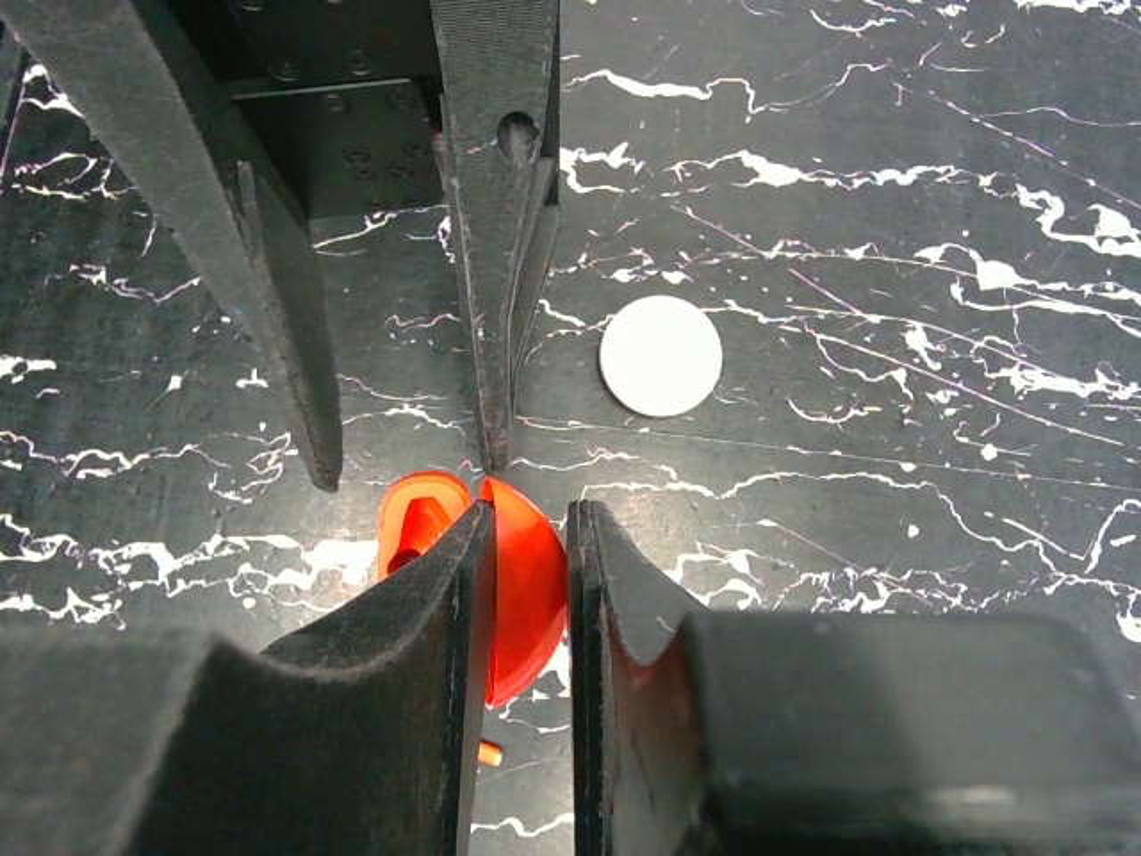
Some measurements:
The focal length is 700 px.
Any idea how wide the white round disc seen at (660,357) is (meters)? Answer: I'd put it at 0.049 metres.
